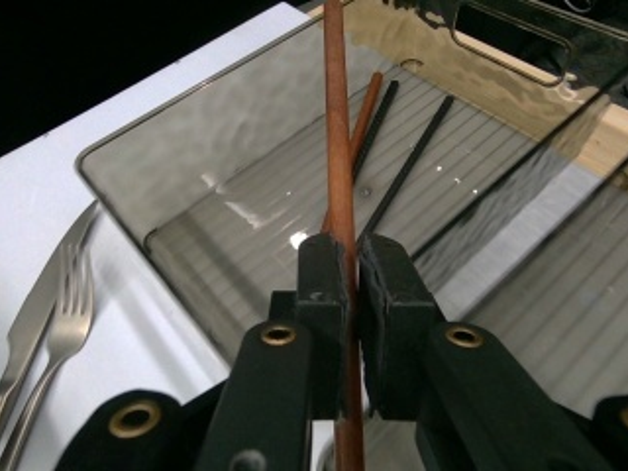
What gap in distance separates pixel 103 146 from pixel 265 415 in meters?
0.202

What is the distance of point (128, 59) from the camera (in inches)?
15.35

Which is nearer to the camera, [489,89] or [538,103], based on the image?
[538,103]

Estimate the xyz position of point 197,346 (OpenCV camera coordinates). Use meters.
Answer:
(-0.063, 0.060, 0.229)

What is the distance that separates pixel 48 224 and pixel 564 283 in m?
0.320

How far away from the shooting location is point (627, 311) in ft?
0.724

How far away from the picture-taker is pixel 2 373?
0.228m

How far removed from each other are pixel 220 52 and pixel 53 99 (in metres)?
0.151

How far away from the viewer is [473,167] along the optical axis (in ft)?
0.917

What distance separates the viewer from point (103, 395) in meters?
0.219

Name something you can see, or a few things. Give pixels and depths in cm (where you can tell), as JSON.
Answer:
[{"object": "thin reddish-brown wooden chopstick", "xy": [336, 118]}, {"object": "steel fork", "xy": [55, 344], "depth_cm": 23.2}]

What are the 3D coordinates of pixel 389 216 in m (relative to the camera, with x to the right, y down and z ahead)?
(0.046, -0.011, 0.264)

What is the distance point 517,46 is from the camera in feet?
0.908

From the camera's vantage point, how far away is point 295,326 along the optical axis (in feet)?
0.228

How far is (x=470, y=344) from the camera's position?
0.215 feet

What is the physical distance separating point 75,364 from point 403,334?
0.221 meters

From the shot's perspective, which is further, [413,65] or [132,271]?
[413,65]

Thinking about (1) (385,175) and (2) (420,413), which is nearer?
(2) (420,413)
